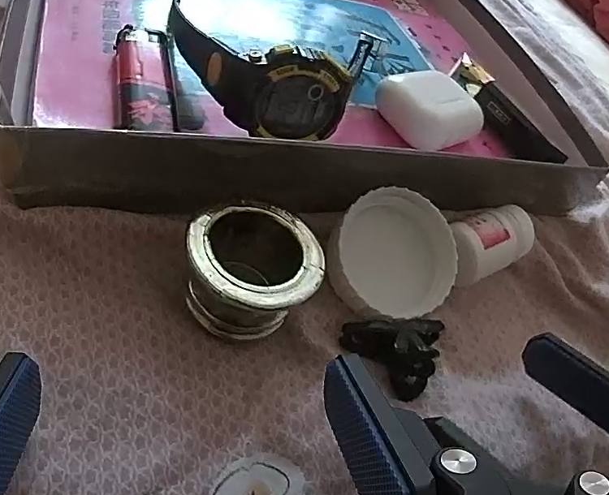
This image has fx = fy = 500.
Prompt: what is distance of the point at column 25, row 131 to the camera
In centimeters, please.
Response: 12.3 centimeters or so.

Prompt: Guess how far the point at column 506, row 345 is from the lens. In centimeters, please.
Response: The point at column 506, row 345 sits about 20.3 centimeters away.

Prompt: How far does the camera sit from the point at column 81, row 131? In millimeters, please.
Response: Roughly 130 millimeters from the viewpoint.

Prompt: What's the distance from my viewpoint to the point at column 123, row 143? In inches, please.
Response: 5.4 inches, roughly.

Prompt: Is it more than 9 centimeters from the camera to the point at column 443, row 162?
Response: Yes.

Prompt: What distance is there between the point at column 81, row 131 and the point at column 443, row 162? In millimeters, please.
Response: Somewhere around 133 millimeters.

